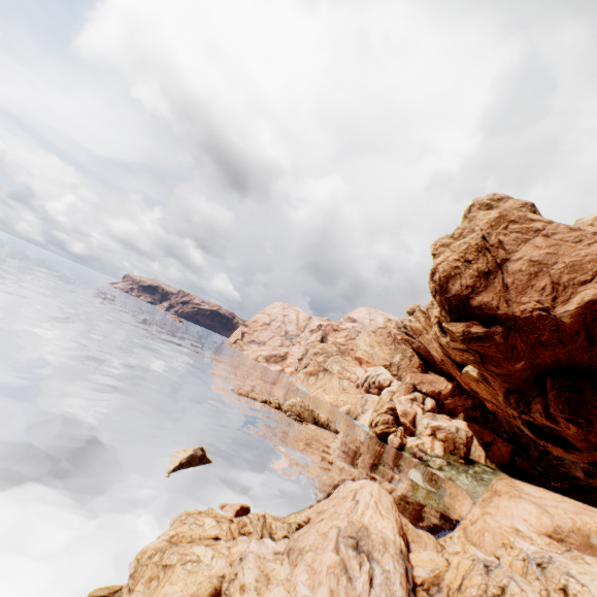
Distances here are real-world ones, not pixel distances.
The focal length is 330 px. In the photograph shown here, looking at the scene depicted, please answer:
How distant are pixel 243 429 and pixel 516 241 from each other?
3359cm

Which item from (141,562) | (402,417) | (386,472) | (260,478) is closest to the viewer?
(141,562)

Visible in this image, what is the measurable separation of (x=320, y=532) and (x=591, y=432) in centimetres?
3773

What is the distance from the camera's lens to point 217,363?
67980 mm

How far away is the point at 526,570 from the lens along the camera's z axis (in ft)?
24.8

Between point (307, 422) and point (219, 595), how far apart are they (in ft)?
135

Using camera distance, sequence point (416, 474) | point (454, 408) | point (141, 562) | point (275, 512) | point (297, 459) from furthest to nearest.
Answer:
1. point (454, 408)
2. point (416, 474)
3. point (297, 459)
4. point (275, 512)
5. point (141, 562)

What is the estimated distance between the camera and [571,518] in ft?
28.4

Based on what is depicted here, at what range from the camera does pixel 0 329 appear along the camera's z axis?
29.4 metres

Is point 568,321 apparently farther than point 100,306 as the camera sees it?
No

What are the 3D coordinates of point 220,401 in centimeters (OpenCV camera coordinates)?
(-922, 1219, 3796)

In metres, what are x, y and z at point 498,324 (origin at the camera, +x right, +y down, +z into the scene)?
(20.90, 2.83, 35.01)

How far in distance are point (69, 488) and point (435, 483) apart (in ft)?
150

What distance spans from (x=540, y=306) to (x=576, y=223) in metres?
21.1

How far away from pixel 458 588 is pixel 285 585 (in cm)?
413

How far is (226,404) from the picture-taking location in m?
37.8

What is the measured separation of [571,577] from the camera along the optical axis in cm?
698

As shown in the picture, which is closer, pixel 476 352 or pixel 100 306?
pixel 476 352

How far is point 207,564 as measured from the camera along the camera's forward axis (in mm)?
8781

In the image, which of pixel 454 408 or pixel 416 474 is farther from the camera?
pixel 454 408

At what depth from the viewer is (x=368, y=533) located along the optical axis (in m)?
8.38

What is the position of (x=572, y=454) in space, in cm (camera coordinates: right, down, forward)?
(3021, 1731, 3652)

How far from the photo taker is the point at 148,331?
71831mm
